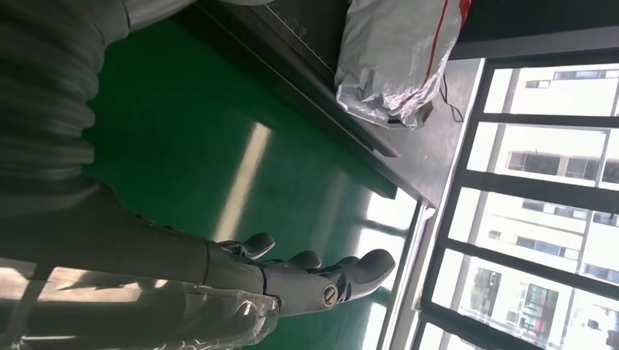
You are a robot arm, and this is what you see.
[request] Tell me how far into the scene the surface at (439, 288) sits, measured from the camera.
[reply] The depth is 1.818 m.
[request] Tell me the distance from the viewpoint to the surface at (540, 279).
[reply] That's 1.583 m.
[request] Point to the package.
[reply] (398, 55)
